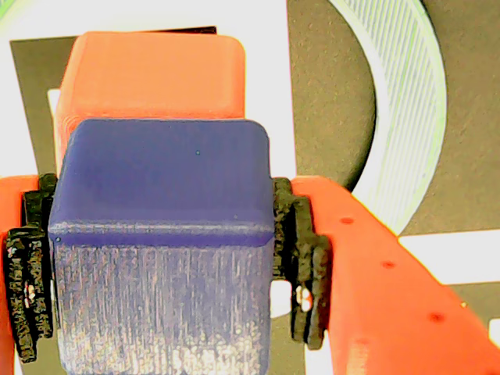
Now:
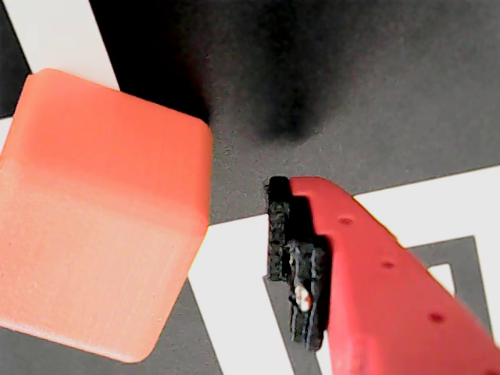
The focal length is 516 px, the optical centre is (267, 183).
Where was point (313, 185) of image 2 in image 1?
moved
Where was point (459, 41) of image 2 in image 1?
out of view
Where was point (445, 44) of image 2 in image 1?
out of view
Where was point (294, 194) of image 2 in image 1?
moved
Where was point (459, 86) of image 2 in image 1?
out of view
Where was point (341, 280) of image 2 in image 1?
on the gripper
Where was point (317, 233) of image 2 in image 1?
on the gripper
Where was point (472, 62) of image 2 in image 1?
out of view
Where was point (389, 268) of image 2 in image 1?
on the gripper
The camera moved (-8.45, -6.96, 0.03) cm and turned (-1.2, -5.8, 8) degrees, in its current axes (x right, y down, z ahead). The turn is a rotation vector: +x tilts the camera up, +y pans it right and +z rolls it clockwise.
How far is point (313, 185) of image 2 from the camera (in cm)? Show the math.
In image 1: it moved, so can't triangulate
Estimated depth ≈ 12.9 cm
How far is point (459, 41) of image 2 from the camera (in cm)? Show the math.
In image 1: out of view, so can't triangulate
Estimated depth ≈ 14.7 cm
